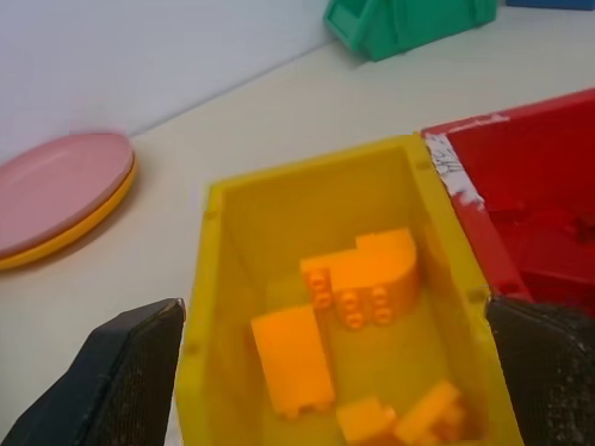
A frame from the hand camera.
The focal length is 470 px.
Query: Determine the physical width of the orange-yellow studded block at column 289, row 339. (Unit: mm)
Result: ~31 mm
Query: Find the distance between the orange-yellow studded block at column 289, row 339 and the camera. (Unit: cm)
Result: ~22.4 cm
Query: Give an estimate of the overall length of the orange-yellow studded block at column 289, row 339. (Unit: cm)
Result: ~4.7 cm
